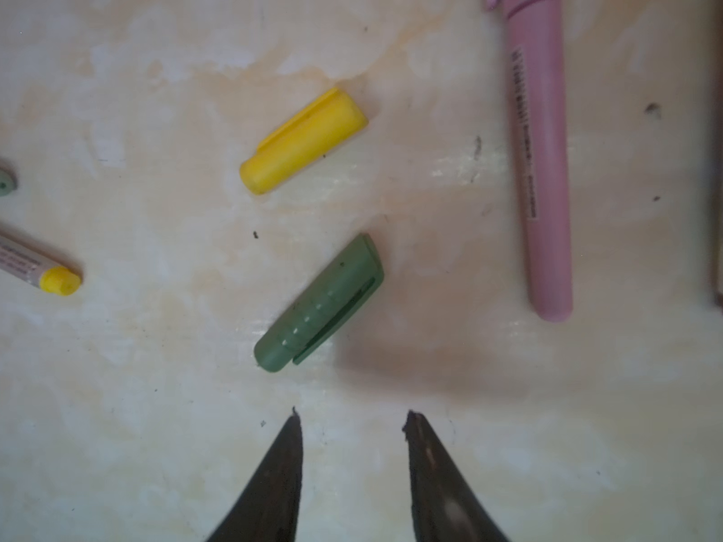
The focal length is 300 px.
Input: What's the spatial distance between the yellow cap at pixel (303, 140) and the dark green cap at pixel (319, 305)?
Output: about 4.9 cm
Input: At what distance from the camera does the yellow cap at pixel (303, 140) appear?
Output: about 8.8 cm
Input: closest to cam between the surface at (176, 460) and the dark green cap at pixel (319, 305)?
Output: the dark green cap at pixel (319, 305)
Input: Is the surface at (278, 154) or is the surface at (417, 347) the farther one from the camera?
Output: the surface at (417, 347)
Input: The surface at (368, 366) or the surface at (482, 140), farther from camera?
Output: the surface at (368, 366)
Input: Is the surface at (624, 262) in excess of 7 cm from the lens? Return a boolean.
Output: true
